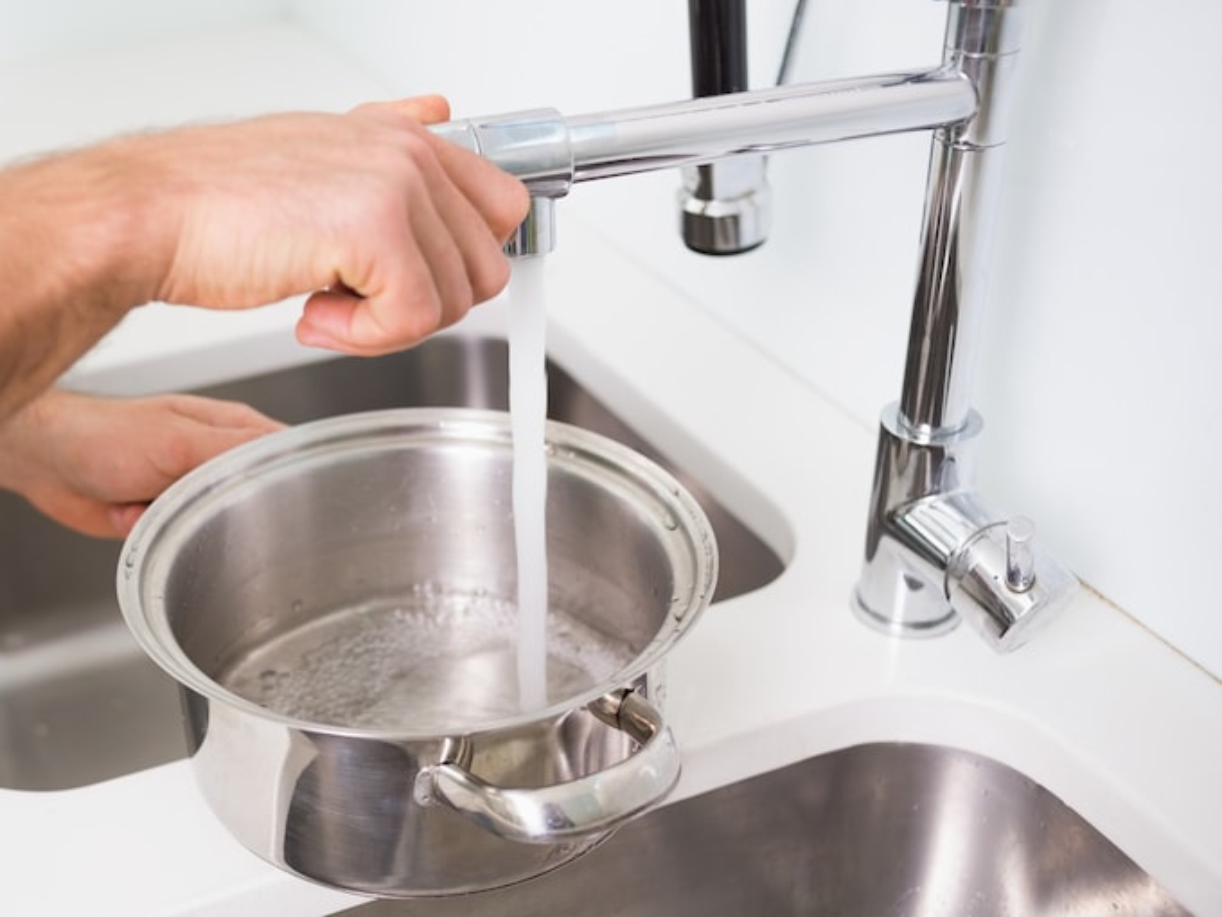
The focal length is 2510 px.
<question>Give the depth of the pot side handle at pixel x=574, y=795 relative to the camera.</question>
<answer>760 millimeters</answer>
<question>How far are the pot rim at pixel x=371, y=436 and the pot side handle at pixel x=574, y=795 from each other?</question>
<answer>249 millimeters</answer>
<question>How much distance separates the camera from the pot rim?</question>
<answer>974 millimeters</answer>
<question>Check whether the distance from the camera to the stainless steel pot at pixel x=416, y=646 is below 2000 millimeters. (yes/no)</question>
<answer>Yes</answer>
